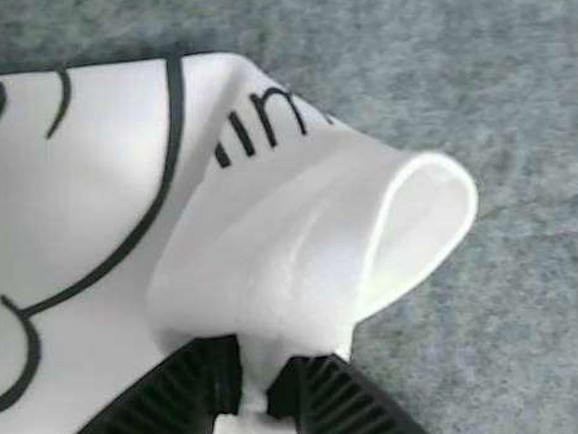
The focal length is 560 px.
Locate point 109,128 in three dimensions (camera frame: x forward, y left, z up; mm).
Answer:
(152, 46, 23)

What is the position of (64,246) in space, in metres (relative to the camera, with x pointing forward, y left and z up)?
(0.147, 0.056, -0.008)

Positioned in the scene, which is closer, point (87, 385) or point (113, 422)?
point (113, 422)

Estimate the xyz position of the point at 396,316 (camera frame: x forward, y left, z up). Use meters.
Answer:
(0.151, -0.029, -0.027)

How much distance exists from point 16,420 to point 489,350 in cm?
12.5

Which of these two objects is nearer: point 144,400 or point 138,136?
point 144,400

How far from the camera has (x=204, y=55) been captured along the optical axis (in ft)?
0.489

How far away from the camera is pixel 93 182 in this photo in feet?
0.496

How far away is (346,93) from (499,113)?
40mm

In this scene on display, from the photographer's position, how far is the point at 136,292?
0.481 feet

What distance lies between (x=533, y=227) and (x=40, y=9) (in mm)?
142

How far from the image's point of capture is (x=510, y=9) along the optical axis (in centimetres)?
14.5

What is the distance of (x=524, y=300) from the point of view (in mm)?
148

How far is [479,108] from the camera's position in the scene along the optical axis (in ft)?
0.483

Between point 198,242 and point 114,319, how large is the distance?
31mm

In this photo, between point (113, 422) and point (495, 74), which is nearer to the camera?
point (113, 422)

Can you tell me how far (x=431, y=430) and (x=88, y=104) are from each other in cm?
12.7

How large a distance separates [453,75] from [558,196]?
0.042 meters

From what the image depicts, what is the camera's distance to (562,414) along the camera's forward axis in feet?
0.489

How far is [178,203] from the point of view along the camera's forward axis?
0.144 meters

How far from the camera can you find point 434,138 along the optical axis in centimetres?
14.8
